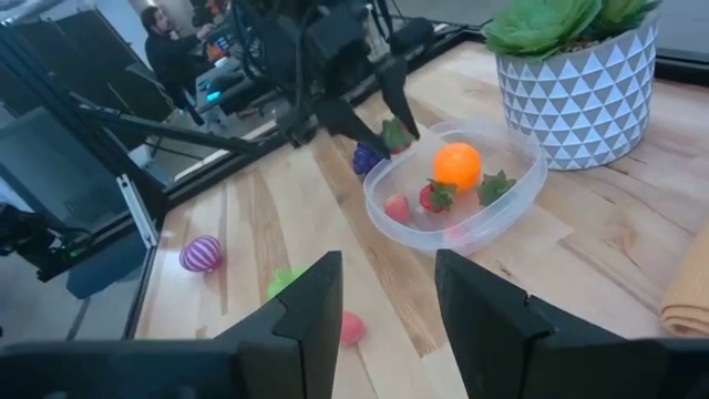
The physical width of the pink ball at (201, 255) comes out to 5.3 centimetres.
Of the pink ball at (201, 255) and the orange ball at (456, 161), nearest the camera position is the orange ball.
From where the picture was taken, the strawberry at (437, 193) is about 39.1 centimetres away.
